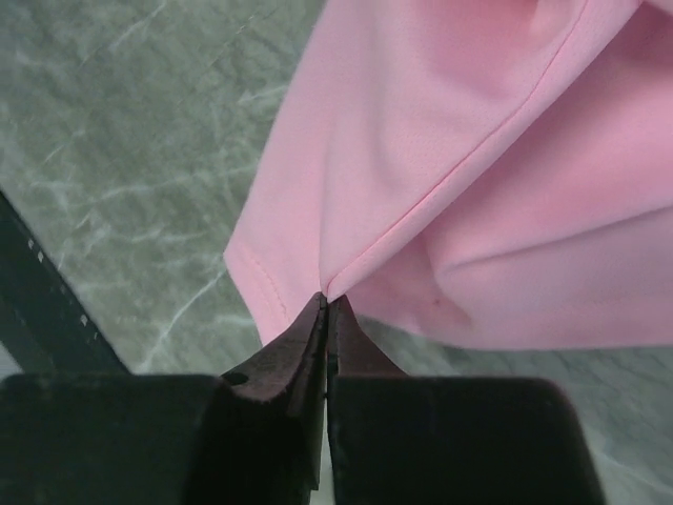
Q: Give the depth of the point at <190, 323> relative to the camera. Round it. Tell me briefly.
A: Estimated at 24 cm.
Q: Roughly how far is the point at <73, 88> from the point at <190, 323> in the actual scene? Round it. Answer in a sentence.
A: I'd say 14 cm.
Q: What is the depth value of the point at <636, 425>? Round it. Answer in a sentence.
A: The point at <636, 425> sits about 16 cm away.
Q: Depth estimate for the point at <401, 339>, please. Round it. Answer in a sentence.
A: I'd estimate 19 cm.
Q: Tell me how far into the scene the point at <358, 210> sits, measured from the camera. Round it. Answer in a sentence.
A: The camera is 15 cm from the point at <358, 210>.
